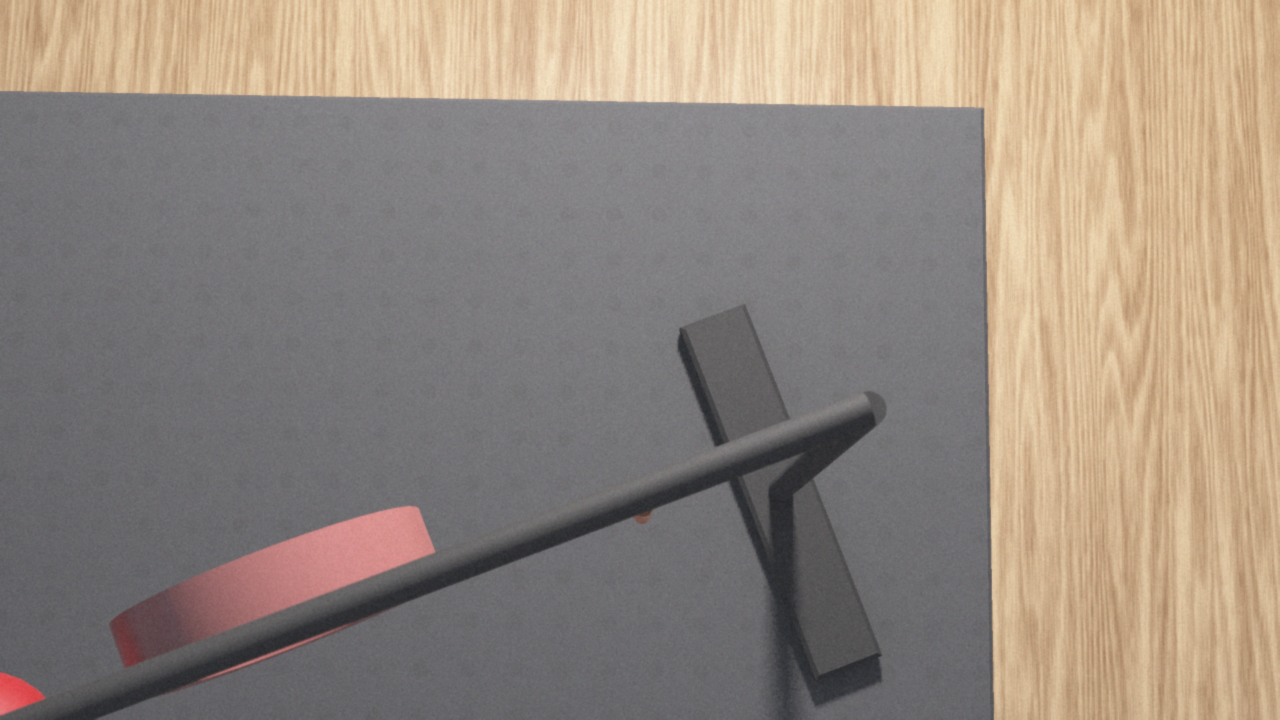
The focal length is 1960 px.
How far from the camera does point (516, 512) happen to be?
83.6 cm

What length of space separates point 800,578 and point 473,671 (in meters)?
0.14

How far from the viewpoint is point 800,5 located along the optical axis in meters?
1.52

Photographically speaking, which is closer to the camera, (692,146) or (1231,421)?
(692,146)

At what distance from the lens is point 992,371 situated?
1476 millimetres

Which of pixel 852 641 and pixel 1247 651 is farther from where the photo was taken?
pixel 1247 651

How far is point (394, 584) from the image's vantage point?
54.6cm

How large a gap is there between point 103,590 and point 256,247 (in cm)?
16.0

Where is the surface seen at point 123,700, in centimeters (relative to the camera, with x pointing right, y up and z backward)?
(-14.2, -9.4, -54.0)

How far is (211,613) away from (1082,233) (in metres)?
1.05

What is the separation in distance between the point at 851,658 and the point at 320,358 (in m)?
0.26

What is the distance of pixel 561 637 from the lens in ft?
2.72

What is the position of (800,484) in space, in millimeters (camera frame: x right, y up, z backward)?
(61, -47, -746)

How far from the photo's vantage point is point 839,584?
0.82m

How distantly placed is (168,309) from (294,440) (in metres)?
0.08

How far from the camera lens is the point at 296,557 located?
0.56 meters

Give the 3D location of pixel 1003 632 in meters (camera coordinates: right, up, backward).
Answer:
(0.268, -0.201, -1.446)

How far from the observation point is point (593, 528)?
55.2cm

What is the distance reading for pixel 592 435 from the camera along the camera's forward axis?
0.84m

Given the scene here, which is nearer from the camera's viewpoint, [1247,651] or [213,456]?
[213,456]

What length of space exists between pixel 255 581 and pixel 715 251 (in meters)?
0.35
